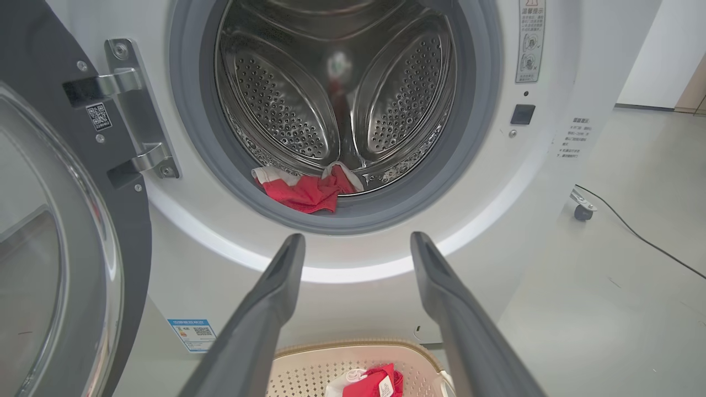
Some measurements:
Guess how far pixel (x=199, y=236) is from the lens. Use a full sentence.
Answer: Pixel (x=199, y=236) appears at a camera distance of 342 mm.
I want to know how far pixel (x=166, y=65) is from the camera. Use a full sentence.
Answer: The depth at pixel (x=166, y=65) is 247 mm.
Check which of pixel (x=507, y=110) and pixel (x=374, y=263) is farther from the camera. Use a full sentence.
Answer: Seen from the camera, of pixel (x=507, y=110) and pixel (x=374, y=263) the further one is pixel (x=374, y=263).
In this photo, does pixel (x=450, y=127) lie less than 700 mm from the point the shot was taken from?
Answer: Yes
What's the distance from my viewpoint to pixel (x=409, y=182)? Use a full sentence.
Answer: From where the picture was taken, pixel (x=409, y=182) is about 366 mm away.
Is pixel (x=322, y=355) out past 800 mm from the camera?
Answer: No
Can you estimate how far pixel (x=166, y=65) is from pixel (x=409, y=182)? Use a full sentence.
Answer: The direct distance between pixel (x=409, y=182) and pixel (x=166, y=65) works out to 297 mm.
how far between pixel (x=450, y=127) and pixel (x=322, y=355)
Use a full sentence.
Answer: Pixel (x=322, y=355) lies at a distance from pixel (x=450, y=127) of about 383 mm.
